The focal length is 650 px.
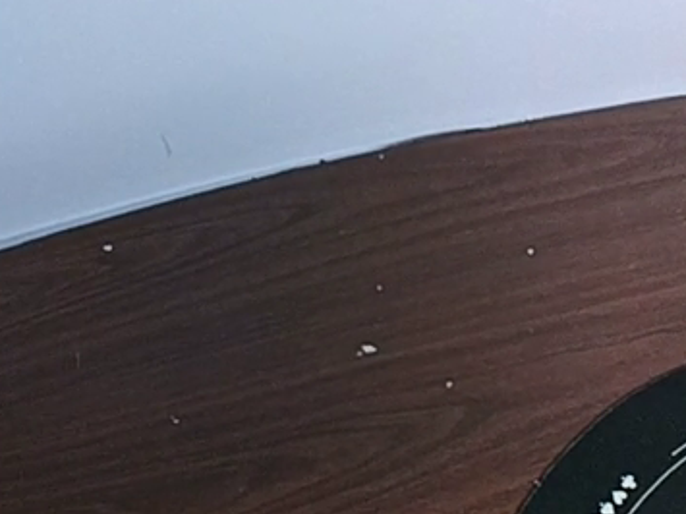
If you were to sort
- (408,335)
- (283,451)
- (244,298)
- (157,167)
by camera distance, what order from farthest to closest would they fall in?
(157,167) > (244,298) > (408,335) > (283,451)

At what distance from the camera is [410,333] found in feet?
1.34

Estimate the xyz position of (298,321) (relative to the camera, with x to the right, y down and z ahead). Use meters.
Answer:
(-0.029, 0.042, 0.418)

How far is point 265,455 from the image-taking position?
1.180 feet

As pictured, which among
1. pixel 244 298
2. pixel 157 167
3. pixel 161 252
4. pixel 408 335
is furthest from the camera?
pixel 157 167

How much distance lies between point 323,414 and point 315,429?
0.01 m

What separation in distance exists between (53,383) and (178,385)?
0.09 meters

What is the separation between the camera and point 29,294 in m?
0.45

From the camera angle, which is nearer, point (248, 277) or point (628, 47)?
point (248, 277)

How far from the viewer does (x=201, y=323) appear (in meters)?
0.42

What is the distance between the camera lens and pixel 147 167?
19.36 inches

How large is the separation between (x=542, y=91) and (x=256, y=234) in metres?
0.27

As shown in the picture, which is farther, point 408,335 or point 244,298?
point 244,298

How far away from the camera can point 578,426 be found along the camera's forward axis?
359mm

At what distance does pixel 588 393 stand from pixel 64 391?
33.3cm

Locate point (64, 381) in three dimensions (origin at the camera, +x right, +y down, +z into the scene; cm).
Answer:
(-18.4, 7.9, 39.7)

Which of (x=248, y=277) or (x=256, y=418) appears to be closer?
(x=256, y=418)

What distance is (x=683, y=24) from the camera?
506mm

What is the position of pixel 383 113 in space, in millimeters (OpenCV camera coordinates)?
(31, -115, 509)

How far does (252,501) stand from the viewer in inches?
13.48

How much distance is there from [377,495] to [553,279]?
0.633ft

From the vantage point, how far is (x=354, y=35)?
0.45 metres

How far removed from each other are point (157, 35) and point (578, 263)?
33.2 centimetres
